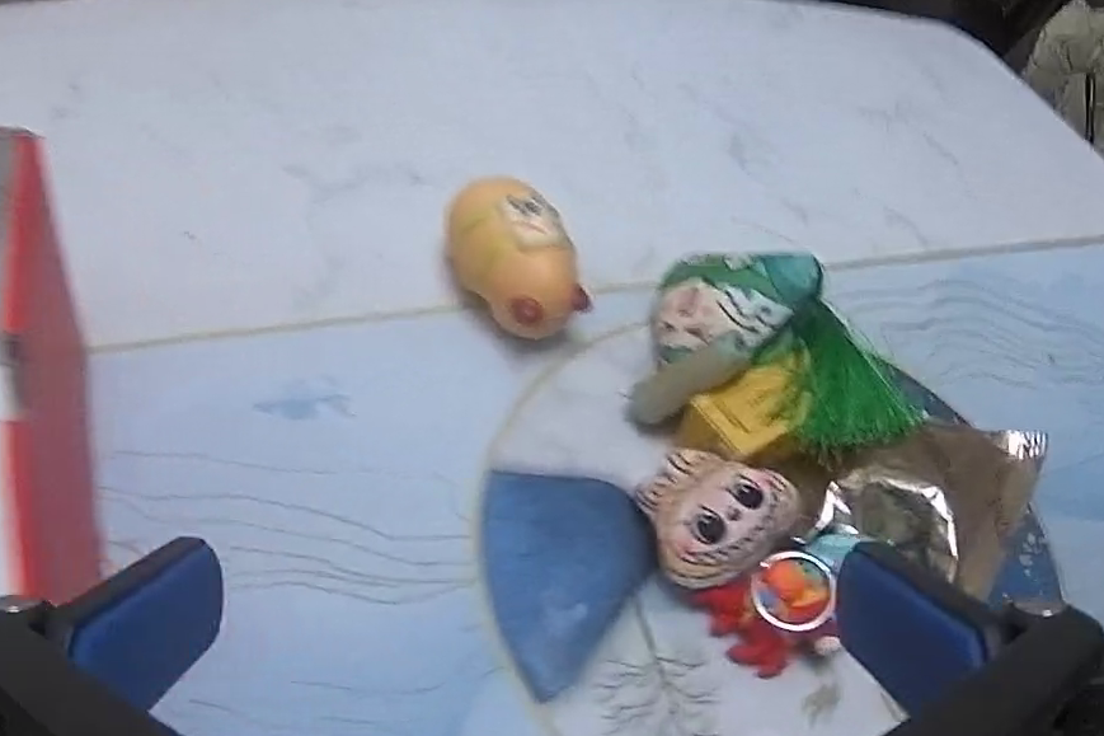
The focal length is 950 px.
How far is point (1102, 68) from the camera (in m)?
1.274
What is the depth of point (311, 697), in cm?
27.2
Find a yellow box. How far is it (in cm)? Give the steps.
Location: (742, 422)
Endpoints: (685, 411), (787, 411)
Span in pixels = 787 - 685 = 102 px
Actual span: about 3.9 cm
Depth = focal length * actual span / span in pixels = 950 * 3.9 / 102 = 36.3 cm
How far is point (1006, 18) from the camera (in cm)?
155.0
